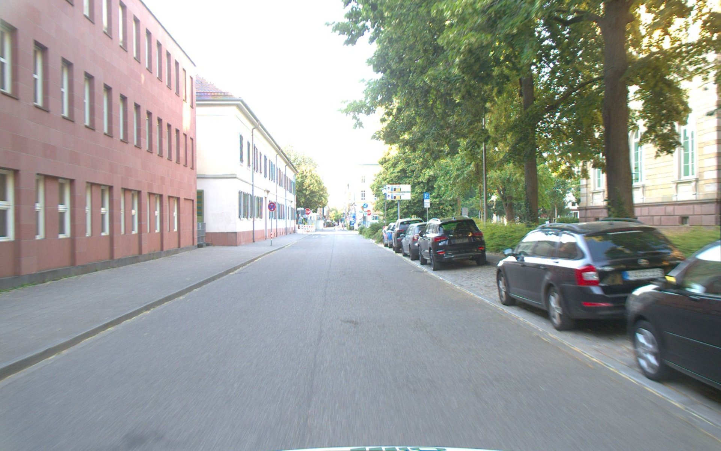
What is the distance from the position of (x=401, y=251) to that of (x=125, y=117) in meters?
14.9

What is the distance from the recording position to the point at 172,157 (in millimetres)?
27197

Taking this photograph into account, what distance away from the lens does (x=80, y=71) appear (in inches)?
667

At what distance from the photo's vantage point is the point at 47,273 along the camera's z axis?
1481 centimetres

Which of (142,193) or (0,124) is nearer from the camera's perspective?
(0,124)

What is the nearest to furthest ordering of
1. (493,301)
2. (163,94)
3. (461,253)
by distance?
(493,301), (461,253), (163,94)

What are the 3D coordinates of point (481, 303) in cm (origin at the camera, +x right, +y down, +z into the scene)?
(223, 150, 1170)

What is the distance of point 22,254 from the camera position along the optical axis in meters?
13.6

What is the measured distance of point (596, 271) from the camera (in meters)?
8.02

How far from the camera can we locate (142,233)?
22.6 m

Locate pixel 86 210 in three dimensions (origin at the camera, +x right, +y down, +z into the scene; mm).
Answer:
(-7992, -318, 17306)

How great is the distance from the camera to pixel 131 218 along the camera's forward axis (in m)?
21.7

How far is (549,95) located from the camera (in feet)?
81.0

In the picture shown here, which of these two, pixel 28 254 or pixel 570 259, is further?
pixel 28 254

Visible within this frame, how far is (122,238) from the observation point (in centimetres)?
2044

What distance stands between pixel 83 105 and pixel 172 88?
10.3 meters

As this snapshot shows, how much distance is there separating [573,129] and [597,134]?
5.83ft

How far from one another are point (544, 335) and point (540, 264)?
1.34 meters

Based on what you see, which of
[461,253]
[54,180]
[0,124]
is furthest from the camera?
[461,253]

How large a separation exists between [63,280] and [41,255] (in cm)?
104

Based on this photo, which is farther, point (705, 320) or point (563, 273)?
point (563, 273)

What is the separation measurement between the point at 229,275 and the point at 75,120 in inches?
238

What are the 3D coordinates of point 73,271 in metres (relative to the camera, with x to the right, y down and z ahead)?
(-7.91, 1.29, 16.39)
